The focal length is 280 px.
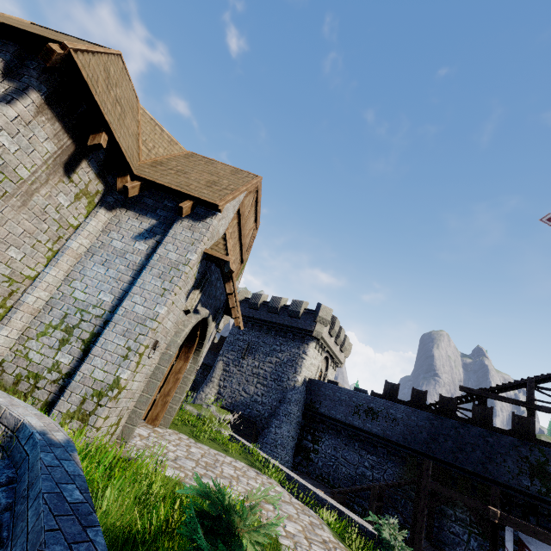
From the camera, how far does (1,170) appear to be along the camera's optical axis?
4.91 meters

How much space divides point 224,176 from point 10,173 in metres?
5.40

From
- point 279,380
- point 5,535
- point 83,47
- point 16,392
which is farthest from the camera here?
point 279,380

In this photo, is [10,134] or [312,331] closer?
[10,134]

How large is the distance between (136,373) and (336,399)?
2116cm

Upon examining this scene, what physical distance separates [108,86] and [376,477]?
2551 centimetres

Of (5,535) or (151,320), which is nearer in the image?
(5,535)

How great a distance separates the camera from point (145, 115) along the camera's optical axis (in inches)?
372

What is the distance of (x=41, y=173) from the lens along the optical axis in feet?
18.4

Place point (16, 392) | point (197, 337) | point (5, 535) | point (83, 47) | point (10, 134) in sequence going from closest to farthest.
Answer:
1. point (5, 535)
2. point (10, 134)
3. point (83, 47)
4. point (16, 392)
5. point (197, 337)

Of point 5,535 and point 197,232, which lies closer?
point 5,535

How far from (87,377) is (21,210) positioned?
141 inches

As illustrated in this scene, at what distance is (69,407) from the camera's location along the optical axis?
538cm

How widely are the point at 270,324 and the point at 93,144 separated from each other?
79.8 feet

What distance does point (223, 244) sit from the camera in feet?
25.8

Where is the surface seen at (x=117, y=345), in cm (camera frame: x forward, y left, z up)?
(591, 339, -151)

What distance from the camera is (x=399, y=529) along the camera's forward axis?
17578 millimetres

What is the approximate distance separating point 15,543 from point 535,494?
75.1 feet

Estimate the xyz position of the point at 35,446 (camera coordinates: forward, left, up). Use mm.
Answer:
(3344, 2910, -2074)

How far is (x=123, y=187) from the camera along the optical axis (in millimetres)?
6984

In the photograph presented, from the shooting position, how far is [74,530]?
2146 mm

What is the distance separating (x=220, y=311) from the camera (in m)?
11.5

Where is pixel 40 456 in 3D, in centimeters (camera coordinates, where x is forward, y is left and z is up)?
(302, 257, -199)
